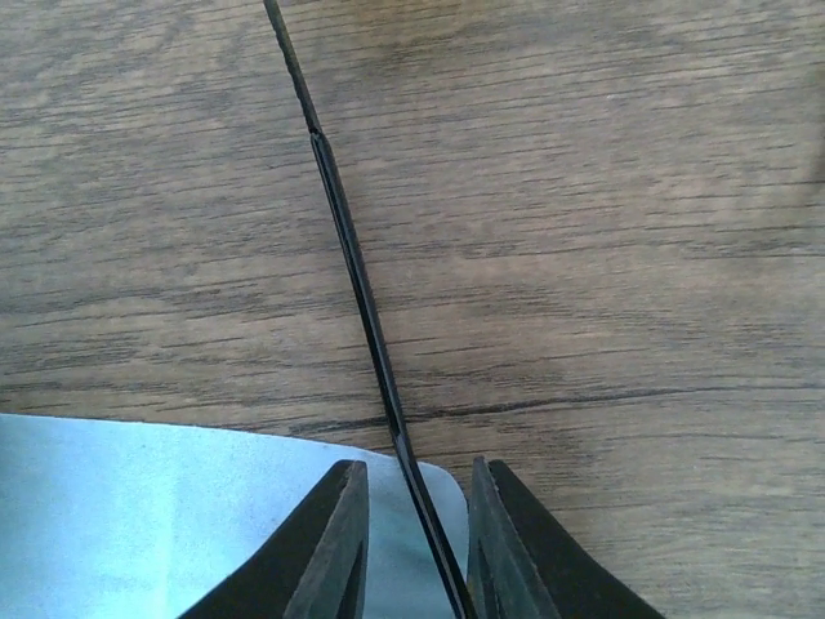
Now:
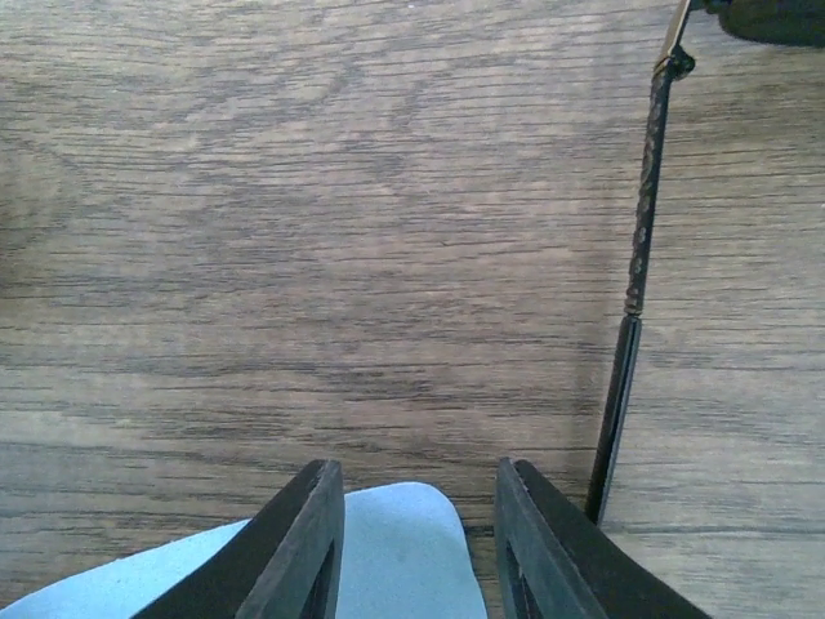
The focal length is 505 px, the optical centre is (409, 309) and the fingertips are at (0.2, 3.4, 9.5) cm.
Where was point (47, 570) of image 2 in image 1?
out of view
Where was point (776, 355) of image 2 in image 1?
[575, 236]
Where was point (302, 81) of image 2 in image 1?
[139, 34]
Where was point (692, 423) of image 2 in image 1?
[502, 308]
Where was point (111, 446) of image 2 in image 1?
out of view
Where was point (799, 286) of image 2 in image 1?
[592, 172]
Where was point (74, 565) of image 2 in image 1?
out of view
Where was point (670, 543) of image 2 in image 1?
[489, 422]
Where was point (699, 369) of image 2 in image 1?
[505, 257]
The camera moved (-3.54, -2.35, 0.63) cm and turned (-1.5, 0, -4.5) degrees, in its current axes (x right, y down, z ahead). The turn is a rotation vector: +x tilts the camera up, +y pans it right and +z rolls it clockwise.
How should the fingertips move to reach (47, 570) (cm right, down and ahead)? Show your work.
Match in image 1: out of view, so can't triangulate
Estimated depth ≈ 10.7 cm
Right of the camera = (x - centre x) * depth / focal length = (47 - 409) * 10.7 / 505 = -7.7 cm
Down from the camera = (y - centre y) * depth / focal length = (570 - 309) * 10.7 / 505 = 5.5 cm
From the fingertips = (right, down, depth) - fingertips = (-7.7, 5.5, 10.7) - (0.2, 3.4, 9.5) = (-7.9, 2.1, 1.2) cm
If I closed now, would that point be between the fingertips? no
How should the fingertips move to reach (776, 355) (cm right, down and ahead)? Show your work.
Match in image 1: (575, 236)
Lens distortion: small
Without the rotation = (575, 236) rotated by (1.5, 0, 4.5) degrees = (581, 236)
Parallax in x = 581 - 776 = -195 px
Pixels from centre = 581 - 409 = 172 px
Depth = (focal length * move right - pixels from centre * move ahead) / parallax = (505 * (-3.54) - 172 * 0.63) / (-195) = (-1787.7 - 108.36) / (-195) = -1896.06 / (-195) = 9.7 cm
Right of the camera = (x - centre x) * depth / focal length = (776 - 409) * 9.7 / 505 = 7.0 cm
Down from the camera = (y - centre y) * depth / focal length = (355 - 309) * 9.7 / 505 = 0.9 cm
From the fingertips = (right, down, depth) - fingertips = (7.0, 0.9, 9.7) - (0.2, 3.4, 9.5) = (6.8, -2.5, 0.2) cm
If I closed now, would that point be between the fingertips? no
